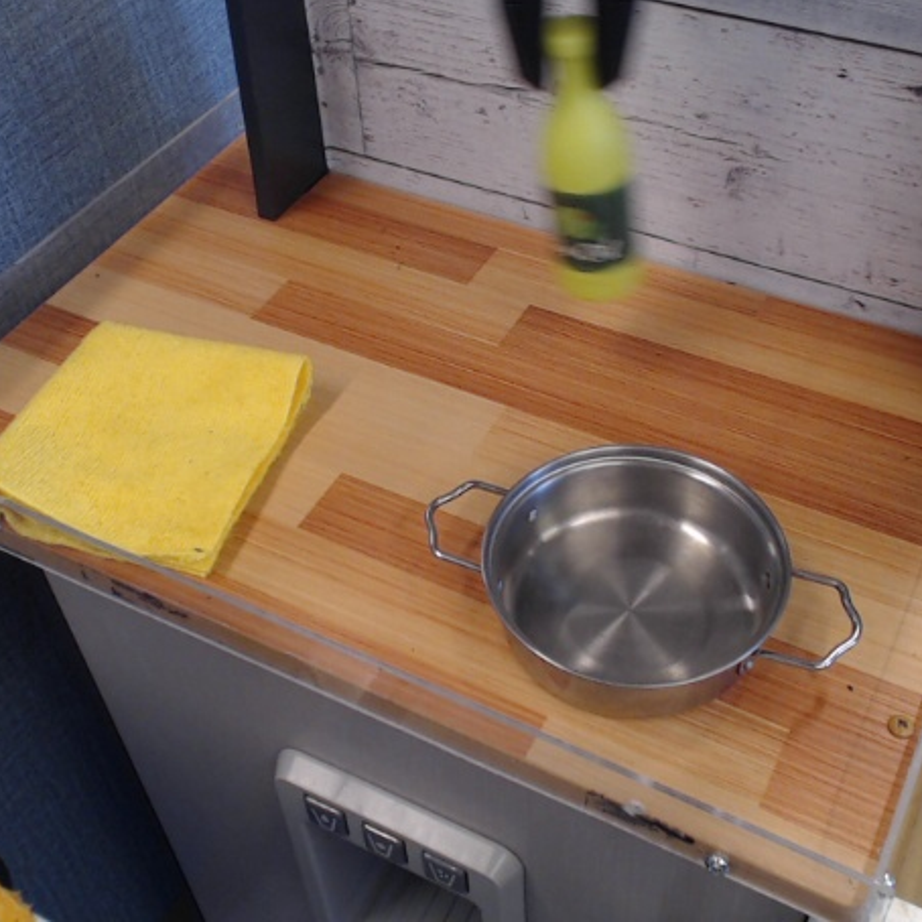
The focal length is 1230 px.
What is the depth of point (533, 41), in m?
0.41
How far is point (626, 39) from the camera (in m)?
0.41
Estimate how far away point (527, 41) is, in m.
0.41
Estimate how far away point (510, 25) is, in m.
0.41
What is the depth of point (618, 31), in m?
0.40
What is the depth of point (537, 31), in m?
0.41
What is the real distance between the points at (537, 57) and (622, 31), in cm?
3.0
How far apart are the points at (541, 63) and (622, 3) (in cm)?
3.8
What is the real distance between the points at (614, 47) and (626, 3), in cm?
1.7
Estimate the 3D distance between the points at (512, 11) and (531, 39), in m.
0.01
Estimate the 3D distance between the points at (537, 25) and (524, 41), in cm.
0.8
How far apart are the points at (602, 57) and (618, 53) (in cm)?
0.6
